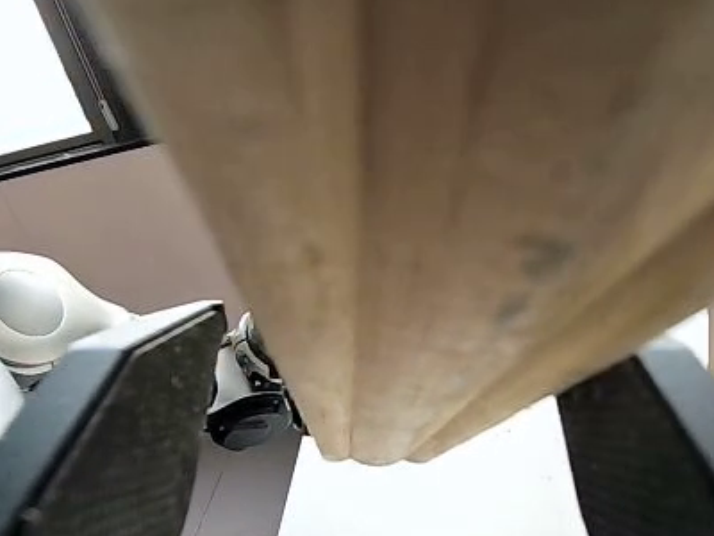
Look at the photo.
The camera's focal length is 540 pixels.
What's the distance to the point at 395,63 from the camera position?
0.061 m
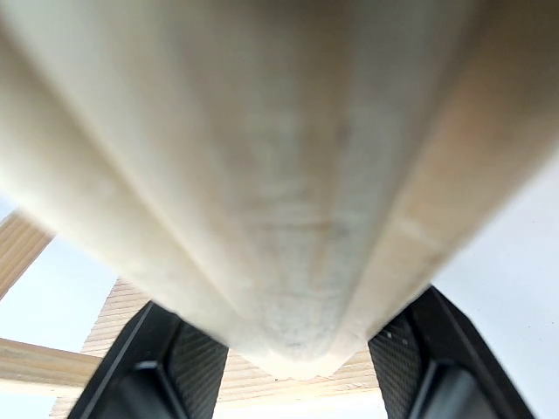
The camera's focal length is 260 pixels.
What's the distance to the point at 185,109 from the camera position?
0.045 m
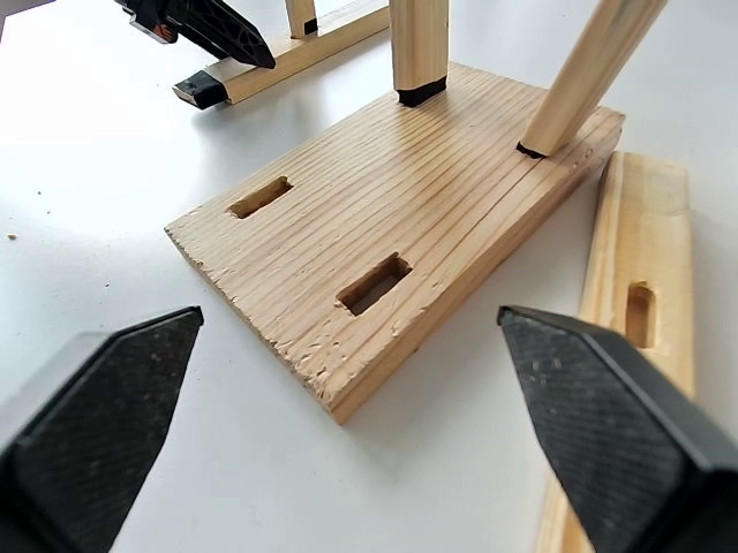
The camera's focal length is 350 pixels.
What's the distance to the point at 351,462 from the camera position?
0.132 m
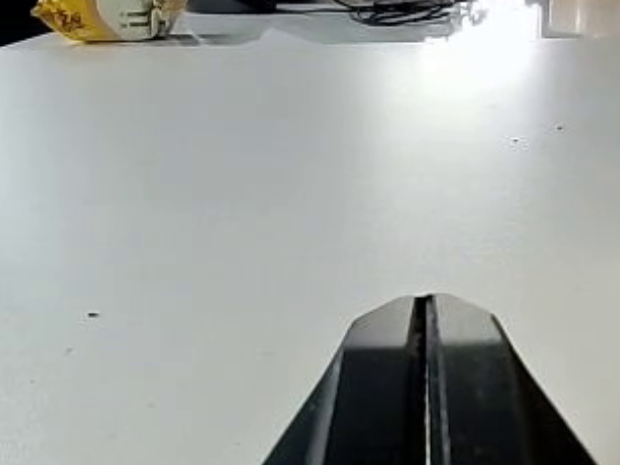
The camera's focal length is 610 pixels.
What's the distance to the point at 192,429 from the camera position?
0.145 m
